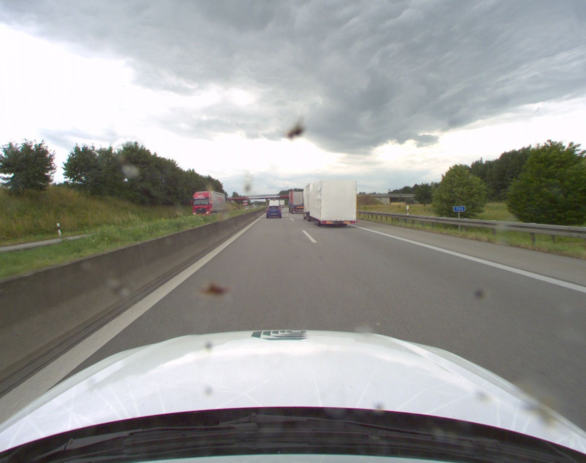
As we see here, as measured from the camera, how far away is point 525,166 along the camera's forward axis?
25.6m

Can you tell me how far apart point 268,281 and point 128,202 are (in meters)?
51.5

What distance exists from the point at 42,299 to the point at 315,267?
213 inches

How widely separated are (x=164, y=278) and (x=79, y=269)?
2.57 meters

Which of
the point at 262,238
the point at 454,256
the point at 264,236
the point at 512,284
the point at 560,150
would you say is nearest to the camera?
the point at 512,284

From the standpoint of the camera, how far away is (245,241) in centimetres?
1380

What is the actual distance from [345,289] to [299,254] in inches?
171

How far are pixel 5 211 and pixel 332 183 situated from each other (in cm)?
2570

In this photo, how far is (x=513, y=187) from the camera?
25.6m

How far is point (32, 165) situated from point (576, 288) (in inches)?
1510

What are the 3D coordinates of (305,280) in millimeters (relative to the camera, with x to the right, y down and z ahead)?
(214, 935, 6720)

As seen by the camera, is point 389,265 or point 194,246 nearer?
point 389,265

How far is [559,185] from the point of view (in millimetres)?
23099

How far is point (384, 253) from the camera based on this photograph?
10.1 m

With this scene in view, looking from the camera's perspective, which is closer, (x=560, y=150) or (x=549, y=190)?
(x=549, y=190)

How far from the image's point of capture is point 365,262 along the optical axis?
28.2ft

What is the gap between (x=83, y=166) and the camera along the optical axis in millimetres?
39744

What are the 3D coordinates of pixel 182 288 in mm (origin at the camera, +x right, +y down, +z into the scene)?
(-2049, 1017, 6132)

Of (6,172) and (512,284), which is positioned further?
(6,172)

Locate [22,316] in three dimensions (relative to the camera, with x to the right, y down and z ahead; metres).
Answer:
(-2.83, 0.87, 3.42)

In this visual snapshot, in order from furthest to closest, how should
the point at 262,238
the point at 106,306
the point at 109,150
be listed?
the point at 109,150, the point at 262,238, the point at 106,306

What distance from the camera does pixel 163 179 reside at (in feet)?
204

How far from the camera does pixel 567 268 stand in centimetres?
767
